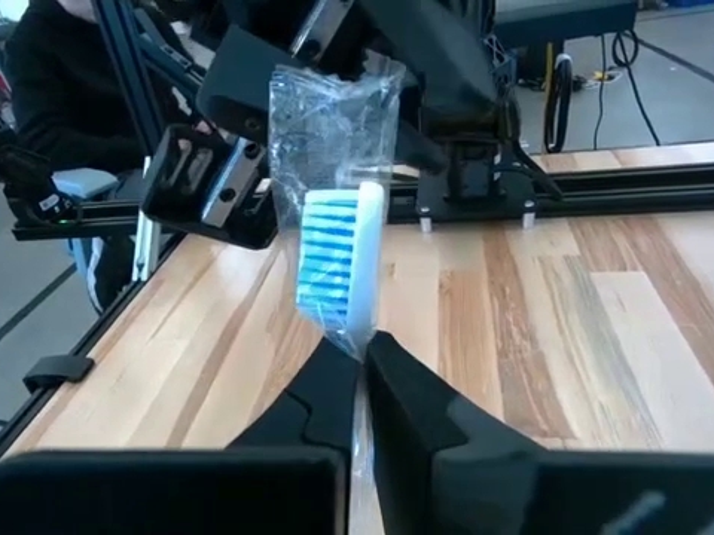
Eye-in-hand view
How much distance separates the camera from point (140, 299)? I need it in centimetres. About 50 cm.
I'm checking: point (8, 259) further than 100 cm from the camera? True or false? True.
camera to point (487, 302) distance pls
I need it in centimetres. About 43 cm.
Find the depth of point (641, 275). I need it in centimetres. About 44 cm.
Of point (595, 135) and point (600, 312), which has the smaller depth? Point (600, 312).
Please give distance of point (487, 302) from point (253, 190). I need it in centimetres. About 30 cm.
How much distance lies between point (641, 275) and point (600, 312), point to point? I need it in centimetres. About 7 cm.
